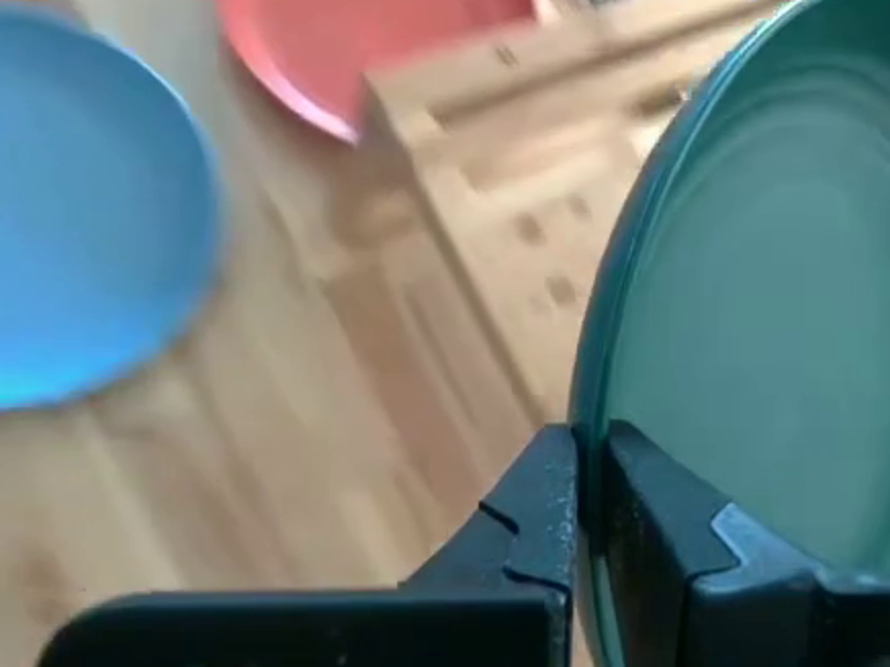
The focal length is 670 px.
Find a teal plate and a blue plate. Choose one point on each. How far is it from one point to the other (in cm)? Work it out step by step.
Teal plate: at (823, 340), depth ~ 15.9 cm
Blue plate: at (41, 191), depth ~ 33.7 cm
Offset in the image plane ~ 32.8 cm
Depth offset = 33.7 - 15.9 = 17.8 cm
Distance = sqrt(offset in the image plane**2 + depth offset**2) = sqrt(32.8**2 + 17.8**2) = 37.3 cm
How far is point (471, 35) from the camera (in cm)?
44.5
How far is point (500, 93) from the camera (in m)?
0.26
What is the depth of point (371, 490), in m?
0.38
